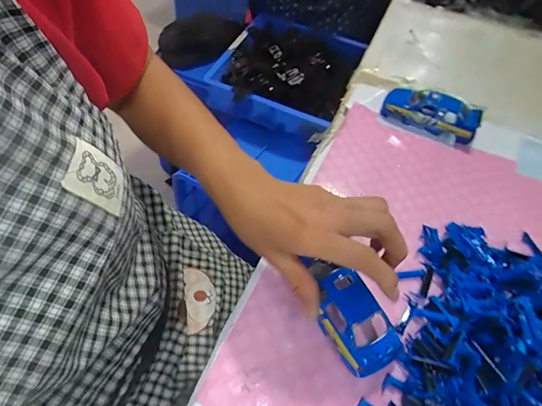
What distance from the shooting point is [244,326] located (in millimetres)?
318

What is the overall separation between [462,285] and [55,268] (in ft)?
1.111

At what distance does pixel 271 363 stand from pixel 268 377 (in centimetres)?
1.1

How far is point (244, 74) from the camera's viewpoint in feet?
2.722

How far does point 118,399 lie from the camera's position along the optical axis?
361mm

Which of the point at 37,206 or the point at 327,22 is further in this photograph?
the point at 327,22

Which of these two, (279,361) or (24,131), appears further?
(279,361)

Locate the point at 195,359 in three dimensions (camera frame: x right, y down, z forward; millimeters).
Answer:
(-93, 193, 443)

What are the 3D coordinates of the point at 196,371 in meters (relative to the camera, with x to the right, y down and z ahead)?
(-0.089, 0.200, 0.428)

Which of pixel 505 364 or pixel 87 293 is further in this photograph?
pixel 505 364

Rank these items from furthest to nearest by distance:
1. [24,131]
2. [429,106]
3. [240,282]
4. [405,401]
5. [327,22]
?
[327,22]
[240,282]
[429,106]
[405,401]
[24,131]

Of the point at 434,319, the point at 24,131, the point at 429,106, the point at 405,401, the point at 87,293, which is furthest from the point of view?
the point at 429,106

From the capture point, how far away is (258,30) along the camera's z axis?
969 millimetres

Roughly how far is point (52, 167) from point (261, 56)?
76.5 cm

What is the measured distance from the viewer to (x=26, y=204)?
0.655 feet

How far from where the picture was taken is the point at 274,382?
290 mm

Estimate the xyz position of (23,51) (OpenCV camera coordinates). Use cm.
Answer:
(-13.7, -8.4, 20.0)

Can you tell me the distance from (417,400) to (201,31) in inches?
69.79

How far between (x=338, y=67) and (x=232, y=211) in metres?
0.722

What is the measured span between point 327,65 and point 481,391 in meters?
0.784

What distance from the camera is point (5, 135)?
187 mm

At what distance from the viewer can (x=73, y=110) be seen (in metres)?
0.233

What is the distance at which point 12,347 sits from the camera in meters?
0.206
